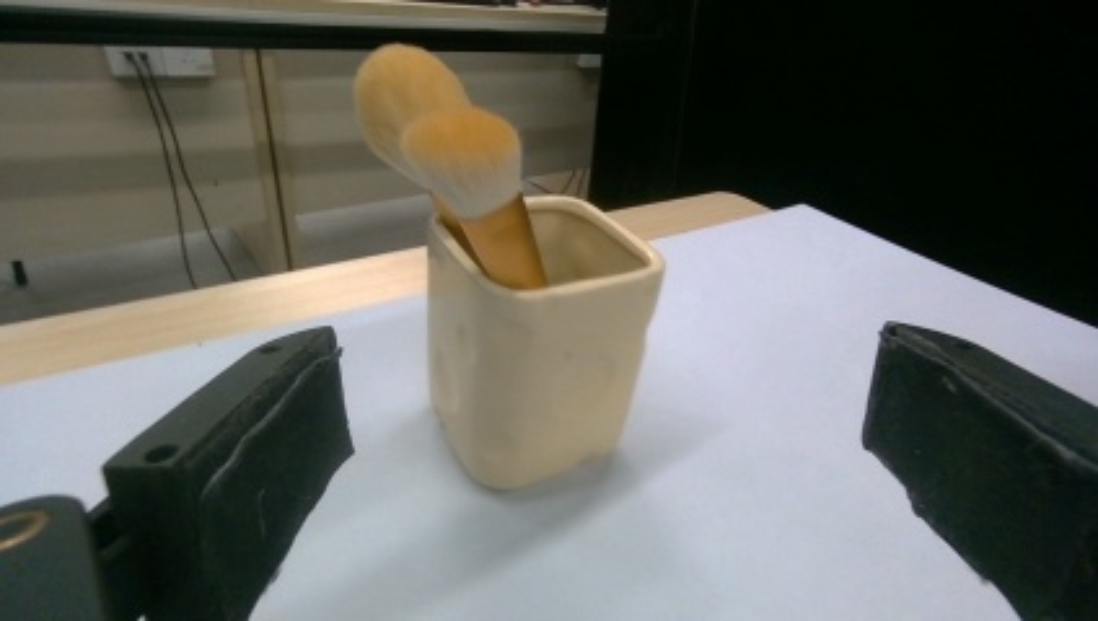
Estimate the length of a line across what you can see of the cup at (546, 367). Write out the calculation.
True size ≈ 13.1 cm
Opposite edges: (546, 197), (546, 477)
Apparent size = 477 - 197 = 280 px
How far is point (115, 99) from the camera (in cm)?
106.0
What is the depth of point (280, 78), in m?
1.238
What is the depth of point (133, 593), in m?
0.057
